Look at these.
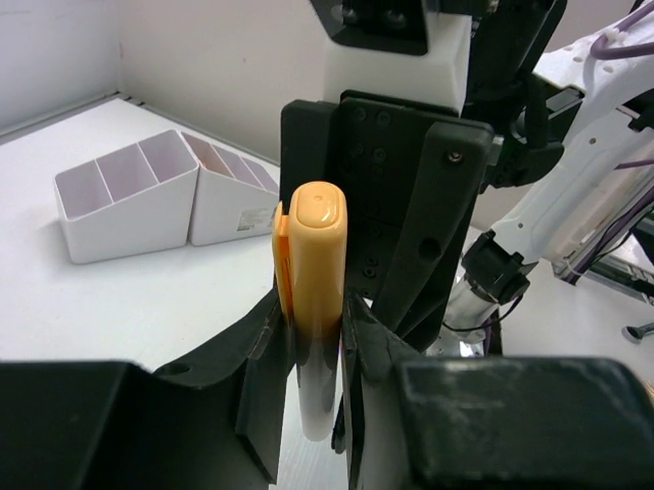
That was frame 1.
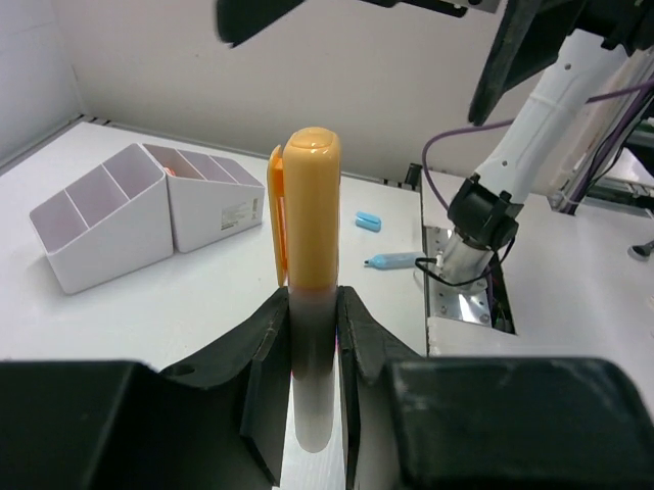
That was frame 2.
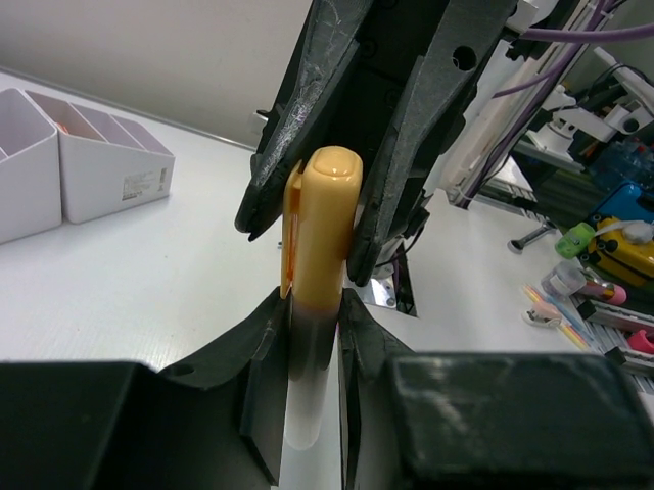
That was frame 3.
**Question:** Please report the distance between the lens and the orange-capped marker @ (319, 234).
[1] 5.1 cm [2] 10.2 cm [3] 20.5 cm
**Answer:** [2] 10.2 cm

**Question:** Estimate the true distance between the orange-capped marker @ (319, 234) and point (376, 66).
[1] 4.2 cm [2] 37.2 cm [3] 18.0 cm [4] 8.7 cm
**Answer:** [4] 8.7 cm

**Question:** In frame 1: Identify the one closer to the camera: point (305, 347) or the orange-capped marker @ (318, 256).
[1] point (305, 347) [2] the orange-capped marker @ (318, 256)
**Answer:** [2] the orange-capped marker @ (318, 256)

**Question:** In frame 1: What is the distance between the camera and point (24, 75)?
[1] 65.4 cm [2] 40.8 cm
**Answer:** [1] 65.4 cm

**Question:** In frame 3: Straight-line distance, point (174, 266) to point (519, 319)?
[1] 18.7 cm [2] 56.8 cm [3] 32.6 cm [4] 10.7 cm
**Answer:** [2] 56.8 cm

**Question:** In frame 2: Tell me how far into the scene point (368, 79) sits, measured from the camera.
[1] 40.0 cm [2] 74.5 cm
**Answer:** [2] 74.5 cm

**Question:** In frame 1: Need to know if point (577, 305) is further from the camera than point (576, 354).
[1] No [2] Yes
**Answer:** [2] Yes

